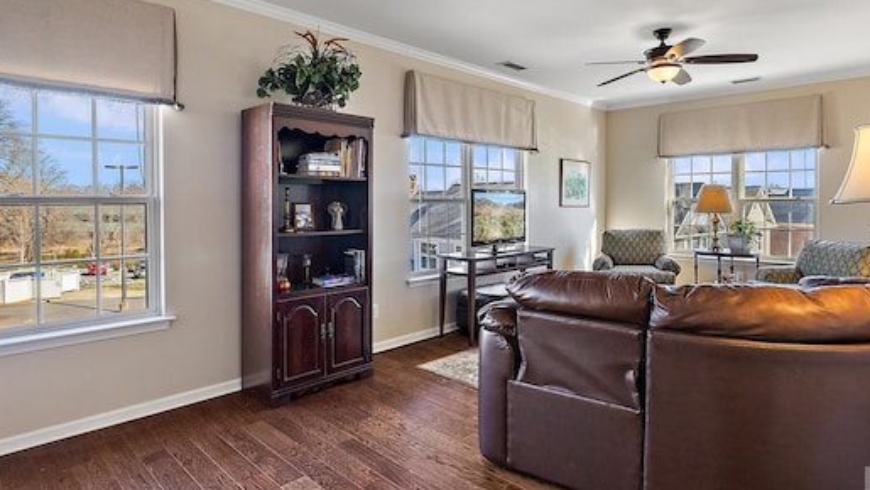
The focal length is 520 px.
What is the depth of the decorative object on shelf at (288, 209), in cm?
352.3
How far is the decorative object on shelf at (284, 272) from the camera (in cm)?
344.7
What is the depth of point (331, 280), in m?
3.596
